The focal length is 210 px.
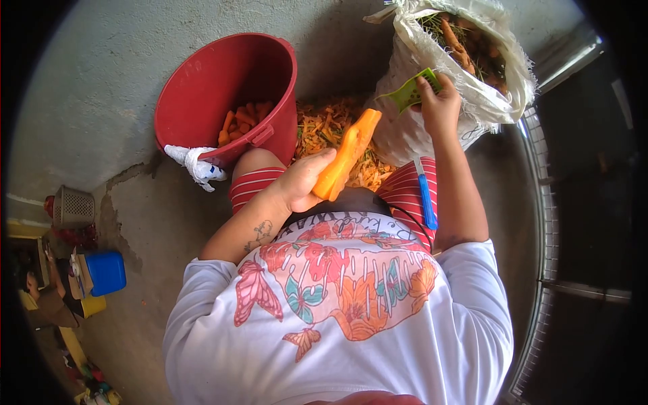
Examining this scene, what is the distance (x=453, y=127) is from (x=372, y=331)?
309 millimetres

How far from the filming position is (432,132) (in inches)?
11.19

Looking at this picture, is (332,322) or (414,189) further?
(414,189)

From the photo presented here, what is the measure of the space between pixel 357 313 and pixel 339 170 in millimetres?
203

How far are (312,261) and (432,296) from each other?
0.515 feet

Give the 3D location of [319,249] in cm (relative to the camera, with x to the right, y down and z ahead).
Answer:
(-0.8, 5.9, 26.5)

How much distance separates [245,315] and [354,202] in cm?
28.1

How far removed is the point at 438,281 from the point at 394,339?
0.104 meters

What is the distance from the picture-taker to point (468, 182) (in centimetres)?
28.2

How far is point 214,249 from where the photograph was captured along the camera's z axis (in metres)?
0.313

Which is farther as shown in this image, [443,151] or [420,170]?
[420,170]

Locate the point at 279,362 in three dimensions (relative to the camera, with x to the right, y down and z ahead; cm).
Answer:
(-4.6, 16.1, 16.0)

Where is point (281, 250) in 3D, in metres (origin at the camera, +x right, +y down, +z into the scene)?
(-0.059, 0.063, 0.269)

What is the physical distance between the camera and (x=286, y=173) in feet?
0.987

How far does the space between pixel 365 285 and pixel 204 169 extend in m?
0.472

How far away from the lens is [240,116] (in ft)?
2.638

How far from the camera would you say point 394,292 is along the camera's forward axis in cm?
21.8

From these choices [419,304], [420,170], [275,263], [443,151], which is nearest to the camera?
[419,304]

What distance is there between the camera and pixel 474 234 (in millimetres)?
283

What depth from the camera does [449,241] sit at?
32.4 cm

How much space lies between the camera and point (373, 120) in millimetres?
316

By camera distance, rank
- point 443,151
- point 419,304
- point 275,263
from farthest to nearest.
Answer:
point 443,151
point 275,263
point 419,304

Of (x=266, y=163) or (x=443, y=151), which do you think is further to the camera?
(x=266, y=163)
